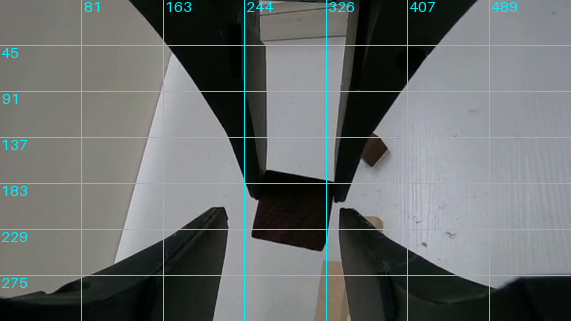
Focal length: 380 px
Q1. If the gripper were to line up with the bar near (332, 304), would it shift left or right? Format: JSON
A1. {"result": "right"}

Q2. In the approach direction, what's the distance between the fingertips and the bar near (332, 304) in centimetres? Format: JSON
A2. {"result_cm": 3.6}

